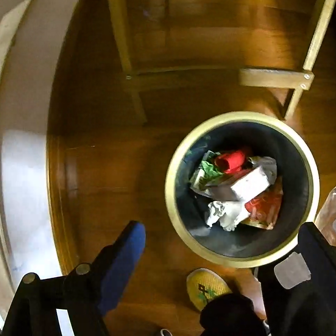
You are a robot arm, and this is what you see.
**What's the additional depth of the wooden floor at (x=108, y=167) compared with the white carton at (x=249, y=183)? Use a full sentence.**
With the white carton at (x=249, y=183) set to zero depth, the wooden floor at (x=108, y=167) sits at 21.5 cm.

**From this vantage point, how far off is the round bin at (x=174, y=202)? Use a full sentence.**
Looking through the camera, the round bin at (x=174, y=202) is about 31.2 cm away.

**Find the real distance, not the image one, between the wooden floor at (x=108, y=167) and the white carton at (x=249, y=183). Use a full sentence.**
The distance from the wooden floor at (x=108, y=167) to the white carton at (x=249, y=183) is 37.5 cm.

